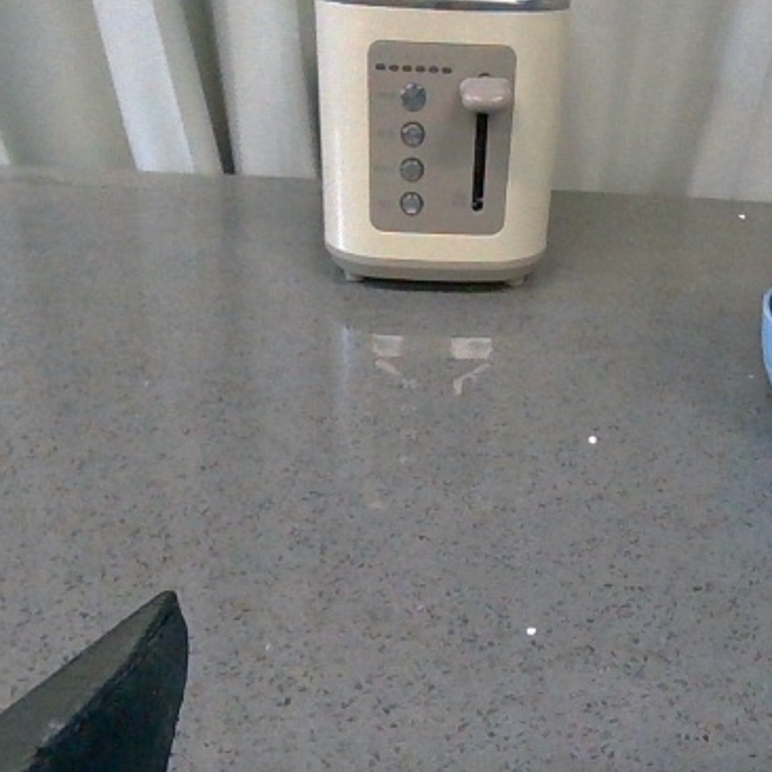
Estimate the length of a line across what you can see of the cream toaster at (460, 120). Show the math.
Physical size ≈ 14.3 cm
Edge pixels: (321, 116), (558, 124)
Apparent size = √((558 − 321)² + (124 − 116)²) = 237 px
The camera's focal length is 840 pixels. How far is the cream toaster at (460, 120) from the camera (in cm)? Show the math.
Depth = focal length × physical size ÷ apparent size = 840 × 14.3 ÷ 237 = 50.7 cm
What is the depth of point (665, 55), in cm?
72.4
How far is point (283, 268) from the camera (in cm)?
60.5
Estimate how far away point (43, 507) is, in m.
0.36
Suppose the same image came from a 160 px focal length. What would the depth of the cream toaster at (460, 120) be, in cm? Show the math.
Depth = focal length × physical size ÷ apparent size = 160 × 14.3 ÷ 237 = 9.7 cm
